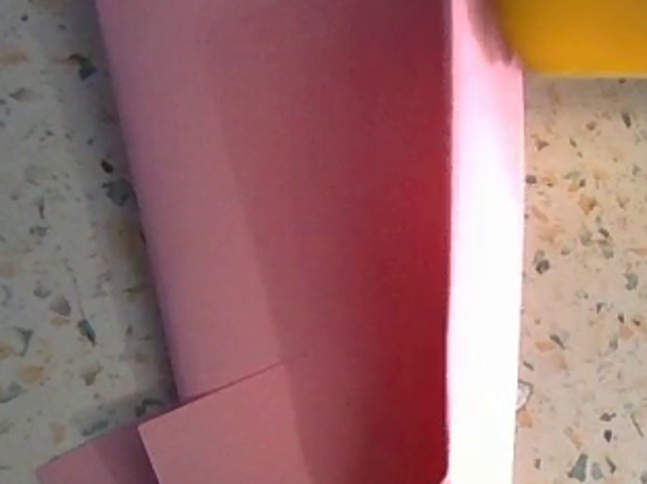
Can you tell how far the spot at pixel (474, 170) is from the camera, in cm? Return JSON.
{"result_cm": 10.6}
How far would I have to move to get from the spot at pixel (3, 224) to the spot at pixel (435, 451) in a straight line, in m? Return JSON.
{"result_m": 0.058}
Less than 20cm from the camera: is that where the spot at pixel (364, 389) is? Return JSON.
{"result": true}
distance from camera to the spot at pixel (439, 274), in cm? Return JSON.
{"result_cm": 10.6}
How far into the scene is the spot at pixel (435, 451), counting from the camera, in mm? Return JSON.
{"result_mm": 99}
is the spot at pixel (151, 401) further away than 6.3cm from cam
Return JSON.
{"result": true}
